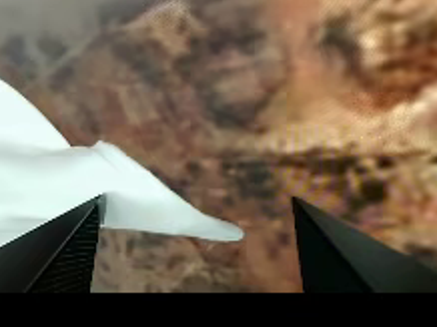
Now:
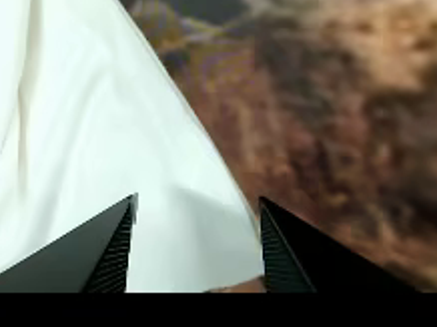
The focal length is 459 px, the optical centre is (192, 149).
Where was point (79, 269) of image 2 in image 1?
on the gripper
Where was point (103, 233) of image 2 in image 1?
on the gripper
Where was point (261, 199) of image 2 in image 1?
on the gripper
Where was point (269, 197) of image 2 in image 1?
on the gripper
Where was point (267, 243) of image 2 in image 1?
on the gripper
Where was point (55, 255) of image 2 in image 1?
on the gripper
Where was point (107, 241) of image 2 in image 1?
on the gripper
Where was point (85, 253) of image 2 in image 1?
on the gripper
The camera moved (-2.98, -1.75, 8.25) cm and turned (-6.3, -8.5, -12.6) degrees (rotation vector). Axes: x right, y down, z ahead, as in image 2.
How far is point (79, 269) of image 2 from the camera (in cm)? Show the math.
Same point in image 1: it moves with the camera, so can't triangulate
Depth ≈ 13.1 cm
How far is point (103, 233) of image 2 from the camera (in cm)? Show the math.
Same point in image 1: it moves with the camera, so can't triangulate
Depth ≈ 15.5 cm
